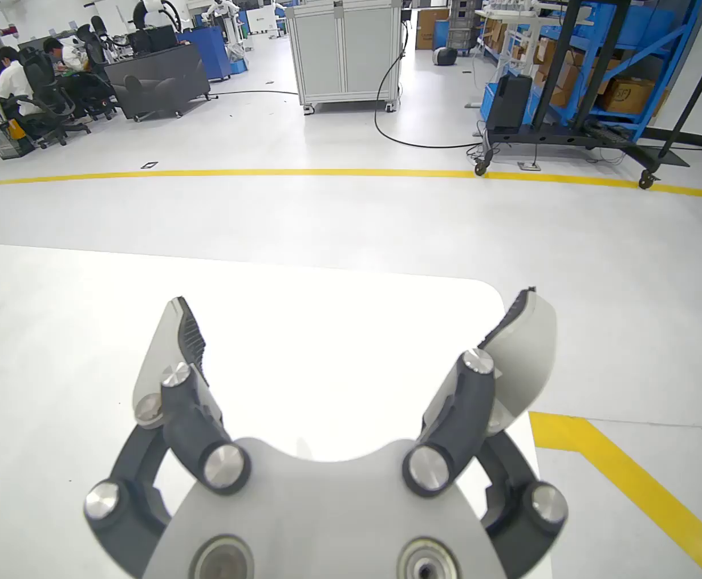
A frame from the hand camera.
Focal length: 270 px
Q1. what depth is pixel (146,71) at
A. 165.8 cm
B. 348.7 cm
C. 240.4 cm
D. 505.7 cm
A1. C

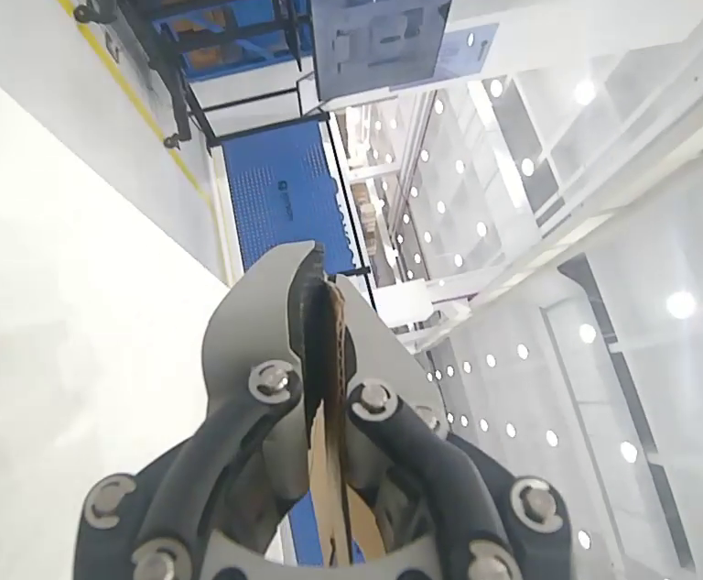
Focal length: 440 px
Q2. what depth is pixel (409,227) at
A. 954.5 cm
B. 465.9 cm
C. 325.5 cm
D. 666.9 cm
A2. D

